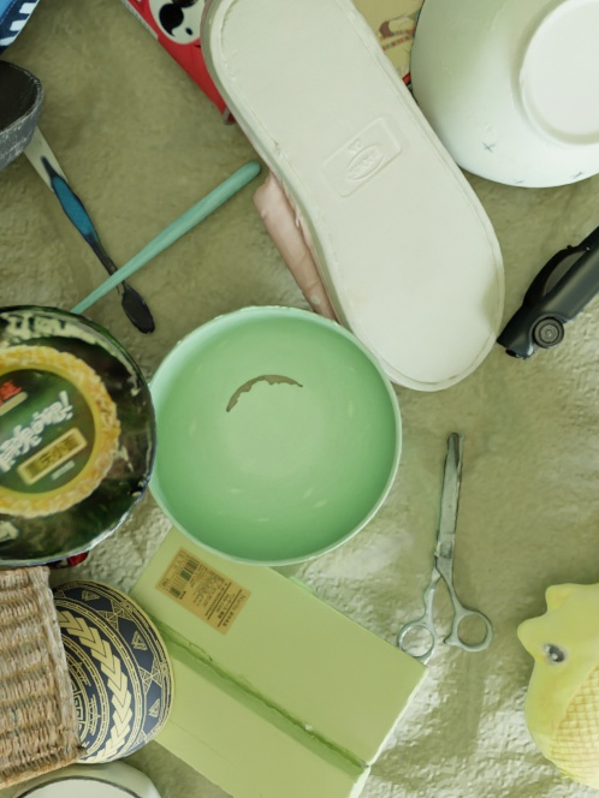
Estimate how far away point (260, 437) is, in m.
0.621
